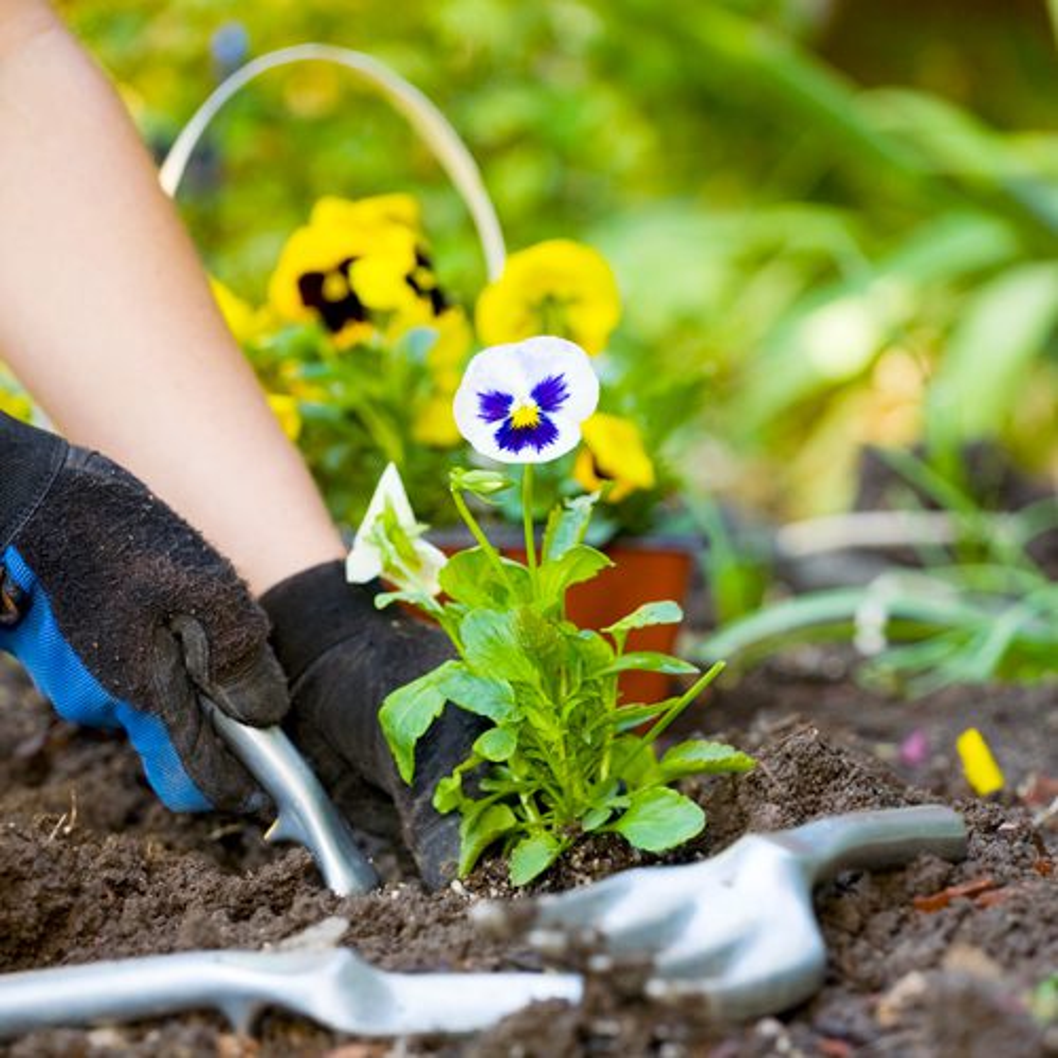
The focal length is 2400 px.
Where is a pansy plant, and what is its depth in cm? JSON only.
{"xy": [538, 650], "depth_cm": 89.1}
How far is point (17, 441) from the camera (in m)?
0.94
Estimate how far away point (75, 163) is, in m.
1.04
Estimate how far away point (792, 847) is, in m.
0.84
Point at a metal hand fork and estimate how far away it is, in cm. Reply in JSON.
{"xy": [731, 910], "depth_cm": 81.4}
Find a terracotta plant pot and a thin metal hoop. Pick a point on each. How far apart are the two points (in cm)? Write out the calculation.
Terracotta plant pot: at (623, 595), depth ≈ 117.1 cm
Thin metal hoop: at (396, 96), depth ≈ 123.8 cm
Gap in the image plane ≈ 28.0 cm
Depth gap = 123.8 - 117.1 = 6.7 cm
Distance = sqrt(gap in the image plane^2 + depth gap^2) = sqrt(28.0^2 + 6.7^2) = 28.8 cm
